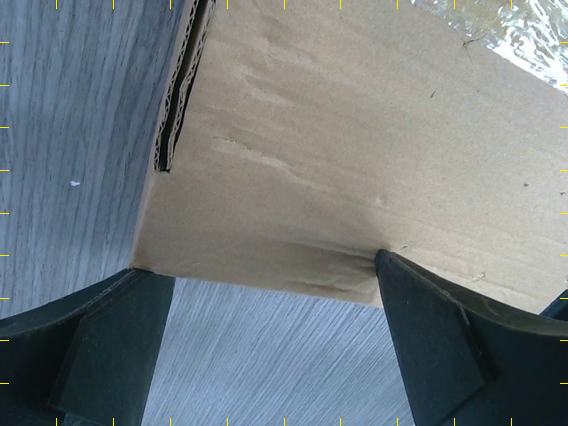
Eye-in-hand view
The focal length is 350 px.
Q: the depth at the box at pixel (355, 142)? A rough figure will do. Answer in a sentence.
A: I'd estimate 115 mm.
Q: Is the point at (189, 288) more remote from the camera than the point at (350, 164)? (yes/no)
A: yes
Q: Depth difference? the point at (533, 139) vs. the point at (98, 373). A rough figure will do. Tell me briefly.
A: Roughly 52 mm.
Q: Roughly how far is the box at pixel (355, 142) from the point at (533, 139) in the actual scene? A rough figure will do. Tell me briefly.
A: 79 mm or so.
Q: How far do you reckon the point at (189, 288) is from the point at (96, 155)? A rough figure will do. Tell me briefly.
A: Approximately 72 mm.
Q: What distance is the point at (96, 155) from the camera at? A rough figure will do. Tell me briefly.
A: 119 mm, roughly.
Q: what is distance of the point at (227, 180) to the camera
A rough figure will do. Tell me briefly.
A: About 109 mm from the camera.
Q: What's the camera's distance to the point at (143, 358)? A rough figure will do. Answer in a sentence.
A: I'd say 113 mm.
